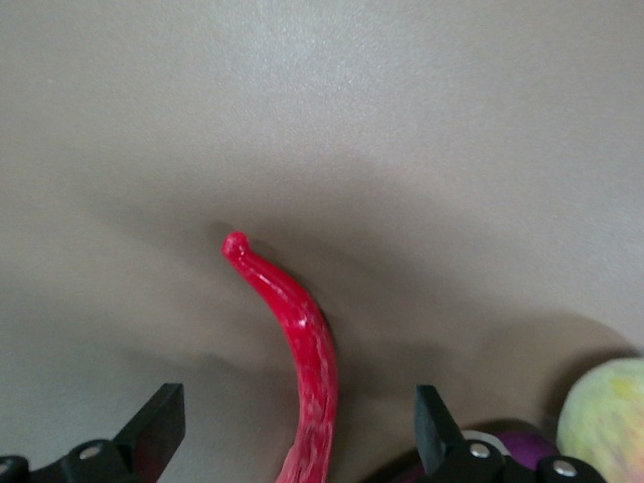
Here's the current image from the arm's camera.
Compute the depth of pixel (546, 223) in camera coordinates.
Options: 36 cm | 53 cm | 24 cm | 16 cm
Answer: 16 cm
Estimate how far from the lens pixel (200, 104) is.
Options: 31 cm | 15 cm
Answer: 15 cm
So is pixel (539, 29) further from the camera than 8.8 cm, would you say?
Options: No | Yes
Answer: Yes
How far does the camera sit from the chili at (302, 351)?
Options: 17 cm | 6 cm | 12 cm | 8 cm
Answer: 17 cm
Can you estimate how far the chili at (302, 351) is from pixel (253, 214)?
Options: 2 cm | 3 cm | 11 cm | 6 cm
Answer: 6 cm
